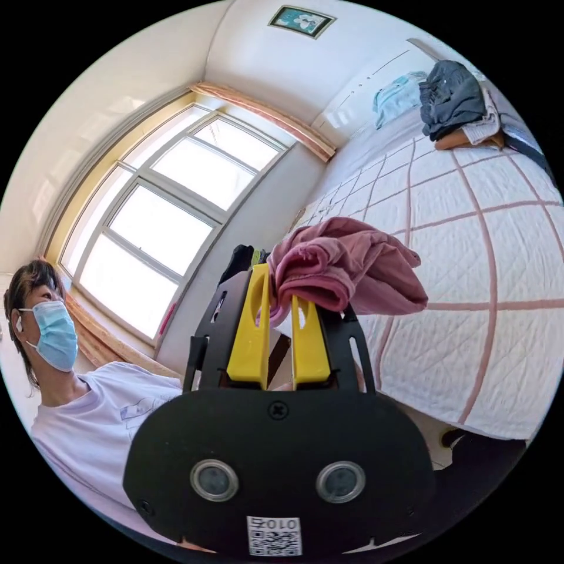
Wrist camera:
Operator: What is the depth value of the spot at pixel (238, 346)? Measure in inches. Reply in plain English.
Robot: Relative to the camera, the spot at pixel (238, 346) sits at a depth of 2.7 inches.
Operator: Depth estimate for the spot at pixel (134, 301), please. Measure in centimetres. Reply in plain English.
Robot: The spot at pixel (134, 301) is at a depth of 131.4 centimetres.
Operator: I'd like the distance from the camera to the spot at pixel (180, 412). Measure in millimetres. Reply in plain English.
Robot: The distance from the camera to the spot at pixel (180, 412) is 40 millimetres.
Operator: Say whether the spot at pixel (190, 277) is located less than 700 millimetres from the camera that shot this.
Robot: no
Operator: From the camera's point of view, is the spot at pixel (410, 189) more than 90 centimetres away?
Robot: no
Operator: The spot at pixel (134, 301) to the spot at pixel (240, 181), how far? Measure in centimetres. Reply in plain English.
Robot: The real-world distance between the spot at pixel (134, 301) and the spot at pixel (240, 181) is approximately 174.0 centimetres.
